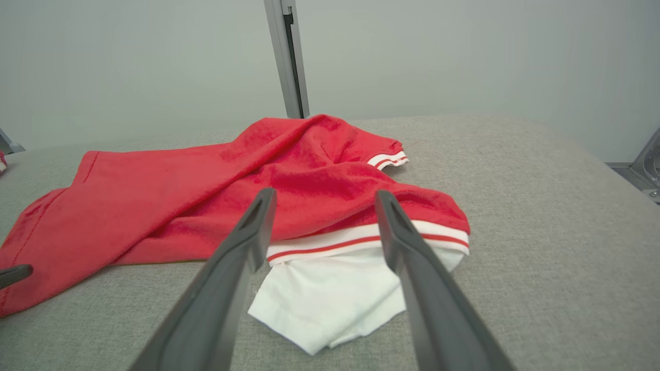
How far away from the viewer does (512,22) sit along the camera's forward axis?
524 mm

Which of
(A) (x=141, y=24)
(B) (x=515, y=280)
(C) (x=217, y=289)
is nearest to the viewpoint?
(C) (x=217, y=289)

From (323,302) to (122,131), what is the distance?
893mm

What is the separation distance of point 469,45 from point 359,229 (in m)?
0.586

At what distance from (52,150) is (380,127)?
1.932ft

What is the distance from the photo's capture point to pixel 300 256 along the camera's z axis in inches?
7.50

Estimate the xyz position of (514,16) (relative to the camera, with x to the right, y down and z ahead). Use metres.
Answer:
(0.394, -0.351, 0.517)

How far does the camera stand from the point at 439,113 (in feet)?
2.177

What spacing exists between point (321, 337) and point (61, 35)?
3.016ft

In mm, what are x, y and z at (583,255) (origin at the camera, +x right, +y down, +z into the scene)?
(200, 58, 189)

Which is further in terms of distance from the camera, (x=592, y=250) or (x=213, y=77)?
(x=213, y=77)

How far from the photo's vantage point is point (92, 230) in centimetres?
22.1

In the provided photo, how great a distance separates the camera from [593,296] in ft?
0.542

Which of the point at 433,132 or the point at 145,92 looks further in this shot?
the point at 145,92

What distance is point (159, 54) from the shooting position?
61.3 cm

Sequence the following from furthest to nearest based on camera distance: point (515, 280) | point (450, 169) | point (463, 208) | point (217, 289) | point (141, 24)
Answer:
1. point (141, 24)
2. point (450, 169)
3. point (463, 208)
4. point (515, 280)
5. point (217, 289)

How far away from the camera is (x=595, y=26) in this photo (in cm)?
50.7

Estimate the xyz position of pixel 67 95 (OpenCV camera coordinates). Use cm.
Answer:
(-74.9, -25.0, 69.0)

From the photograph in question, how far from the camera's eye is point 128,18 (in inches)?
22.24

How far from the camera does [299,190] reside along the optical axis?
0.710 ft

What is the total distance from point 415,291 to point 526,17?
0.706 metres

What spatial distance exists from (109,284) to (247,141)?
0.639 ft

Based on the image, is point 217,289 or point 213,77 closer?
point 217,289
